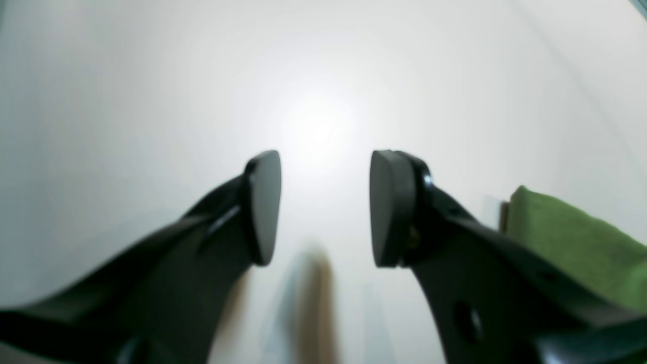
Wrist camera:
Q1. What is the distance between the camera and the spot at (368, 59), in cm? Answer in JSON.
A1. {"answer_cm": 21.3}

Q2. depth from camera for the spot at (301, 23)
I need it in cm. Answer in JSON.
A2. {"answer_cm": 21.1}

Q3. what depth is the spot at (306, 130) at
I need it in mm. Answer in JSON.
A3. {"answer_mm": 180}

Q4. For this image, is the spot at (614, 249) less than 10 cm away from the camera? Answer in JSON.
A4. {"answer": false}

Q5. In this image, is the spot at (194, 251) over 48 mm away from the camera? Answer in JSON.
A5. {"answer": true}

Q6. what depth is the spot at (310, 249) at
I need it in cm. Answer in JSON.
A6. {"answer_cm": 15.5}

